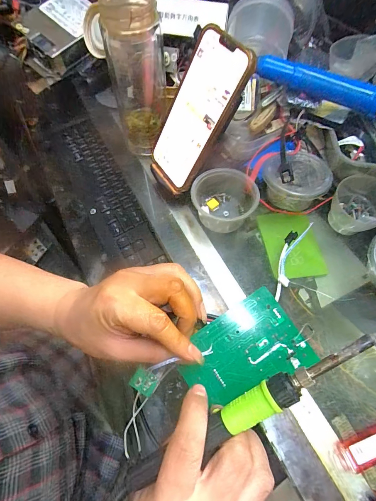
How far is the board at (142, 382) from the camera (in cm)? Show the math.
Edge pixels: (157, 372), (142, 395)
Real size parallel to the image plane ≈ 2.6 cm
Apparent size = √((157 - 142)² + (395 - 372)²) = 27 px
Focal length ≈ 290 px
Distance = focal length × real size / apparent size = 290 × 2.6 / 27 = 27.9 cm
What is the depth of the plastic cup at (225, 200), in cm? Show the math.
Edge pixels: (190, 198), (260, 198)
Real size parallel to the image plane ≈ 8.6 cm
Apparent size = 260 - 190 = 70 px
Distance = focal length × real size / apparent size = 290 × 8.6 / 70 = 35.6 cm
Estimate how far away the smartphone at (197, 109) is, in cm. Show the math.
Edge pixels: (234, 39), (163, 186)
Real size parallel to the image plane ≈ 18.7 cm
Apparent size = √((234 - 163)² + (186 - 39)²) = 163 px
Distance = focal length × real size / apparent size = 290 × 18.7 / 163 = 33.3 cm
